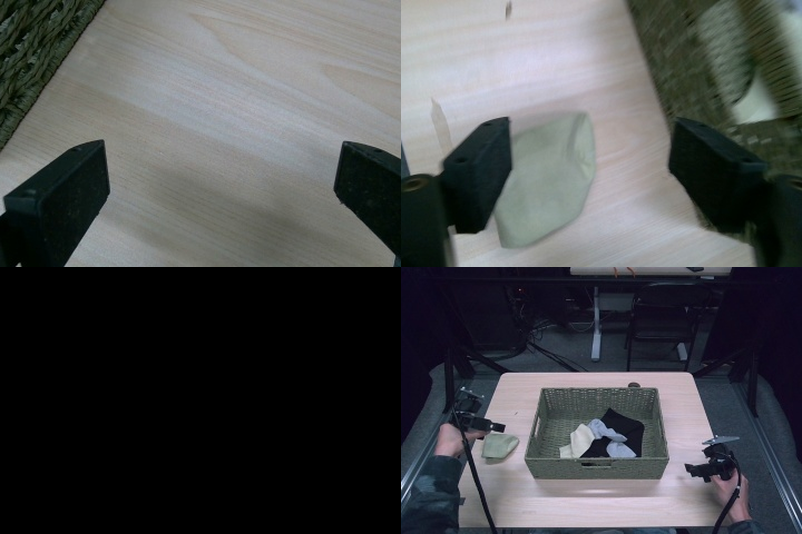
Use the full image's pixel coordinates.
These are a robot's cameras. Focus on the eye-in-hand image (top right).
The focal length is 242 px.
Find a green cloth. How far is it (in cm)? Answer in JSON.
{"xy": [548, 171], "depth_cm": 20.5}
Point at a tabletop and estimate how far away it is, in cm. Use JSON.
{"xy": [523, 61], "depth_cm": 21.3}
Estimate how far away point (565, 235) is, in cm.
20.1
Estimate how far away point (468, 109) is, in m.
0.199
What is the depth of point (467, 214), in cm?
7.3
